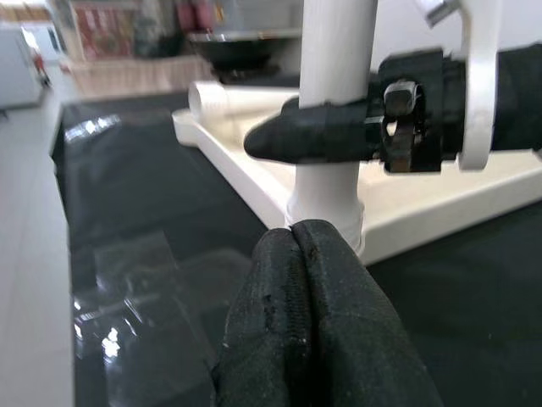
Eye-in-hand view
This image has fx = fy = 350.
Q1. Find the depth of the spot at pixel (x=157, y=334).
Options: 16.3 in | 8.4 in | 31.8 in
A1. 8.4 in

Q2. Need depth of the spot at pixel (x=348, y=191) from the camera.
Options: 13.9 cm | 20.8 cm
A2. 20.8 cm

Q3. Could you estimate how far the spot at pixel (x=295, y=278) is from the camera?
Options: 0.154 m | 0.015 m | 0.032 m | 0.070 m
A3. 0.070 m

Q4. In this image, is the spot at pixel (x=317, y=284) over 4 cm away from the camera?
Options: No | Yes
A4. Yes

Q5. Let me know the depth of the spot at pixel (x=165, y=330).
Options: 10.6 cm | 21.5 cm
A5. 21.5 cm

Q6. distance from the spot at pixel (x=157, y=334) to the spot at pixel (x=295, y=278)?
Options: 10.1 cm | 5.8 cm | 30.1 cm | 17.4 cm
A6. 17.4 cm

